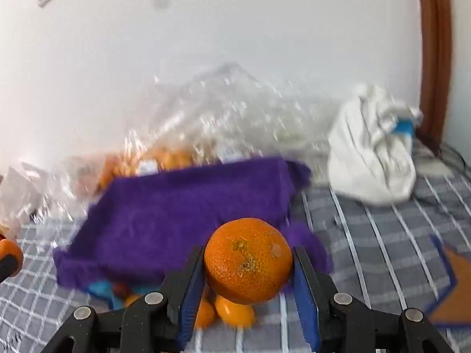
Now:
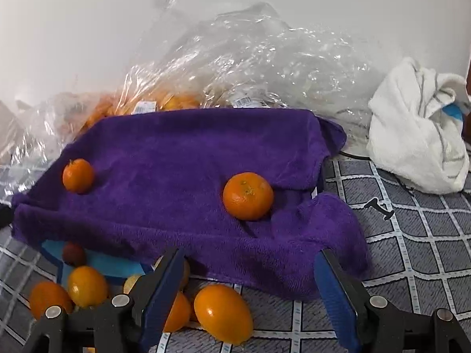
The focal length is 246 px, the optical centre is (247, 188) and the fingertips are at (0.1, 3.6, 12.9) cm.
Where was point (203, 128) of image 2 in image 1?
[199, 181]
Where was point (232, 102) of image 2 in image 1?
[219, 155]
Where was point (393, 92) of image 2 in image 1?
[343, 129]
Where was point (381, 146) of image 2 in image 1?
[337, 176]
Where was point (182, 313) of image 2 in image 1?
[209, 312]
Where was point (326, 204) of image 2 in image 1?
[293, 231]
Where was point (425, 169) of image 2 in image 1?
[372, 189]
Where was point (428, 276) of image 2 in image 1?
[377, 271]
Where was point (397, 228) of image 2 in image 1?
[350, 240]
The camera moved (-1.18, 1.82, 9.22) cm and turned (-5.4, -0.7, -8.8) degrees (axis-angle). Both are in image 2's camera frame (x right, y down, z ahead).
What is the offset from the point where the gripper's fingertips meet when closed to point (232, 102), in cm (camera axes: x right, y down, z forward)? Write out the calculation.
Match in image 1: (219, 155)
Lens distortion: too large to triangulate
Estimated depth ~ 33.6 cm
Right of the camera ~ -2.2 cm
Down from the camera ~ -12.4 cm
Offset = (right, down, depth) - fingertips = (-2.2, -12.4, 33.6) - (0.1, 3.6, 12.9) = (-2.3, -16.0, 20.7) cm
Between the fingers? no
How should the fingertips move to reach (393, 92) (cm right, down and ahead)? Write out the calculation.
Match in image 1: (343, 129)
Lens distortion: too large to triangulate
Estimated depth ~ 23.8 cm
Right of the camera ~ 17.3 cm
Down from the camera ~ -11.5 cm
Offset = (right, down, depth) - fingertips = (17.3, -11.5, 23.8) - (0.1, 3.6, 12.9) = (17.2, -15.1, 10.9) cm
Between the fingers? no
